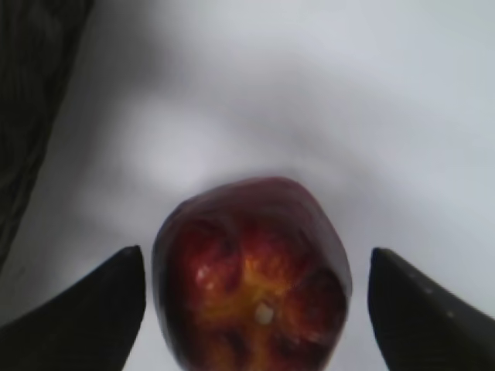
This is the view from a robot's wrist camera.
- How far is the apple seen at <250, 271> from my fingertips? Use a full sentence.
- Right now, the apple seen at <250, 271> is 2.2 cm from the gripper tips.
